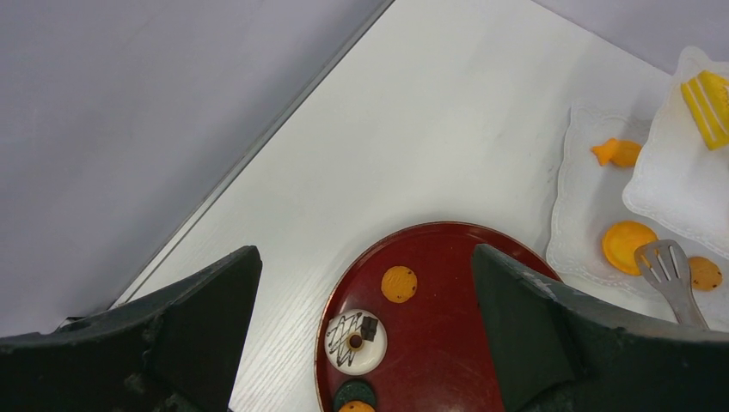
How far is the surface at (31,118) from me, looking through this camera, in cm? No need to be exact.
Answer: The z-distance from the camera to the surface at (31,118) is 27 cm.
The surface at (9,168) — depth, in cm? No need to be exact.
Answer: In this image, the depth of the surface at (9,168) is roughly 28 cm.
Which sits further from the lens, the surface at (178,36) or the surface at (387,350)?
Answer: Comparing the surface at (387,350) with the surface at (178,36), the object at greater depth is the surface at (387,350).
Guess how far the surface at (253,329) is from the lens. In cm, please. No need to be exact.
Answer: From the lens, the surface at (253,329) is about 42 cm away.
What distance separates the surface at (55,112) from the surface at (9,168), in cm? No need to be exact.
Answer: A straight line from the surface at (55,112) to the surface at (9,168) would be 5 cm long.
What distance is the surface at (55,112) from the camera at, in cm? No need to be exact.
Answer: The range from the camera to the surface at (55,112) is 28 cm.
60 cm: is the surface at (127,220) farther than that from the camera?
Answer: No
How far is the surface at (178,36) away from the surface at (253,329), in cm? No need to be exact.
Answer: The surface at (178,36) and the surface at (253,329) are 31 cm apart.
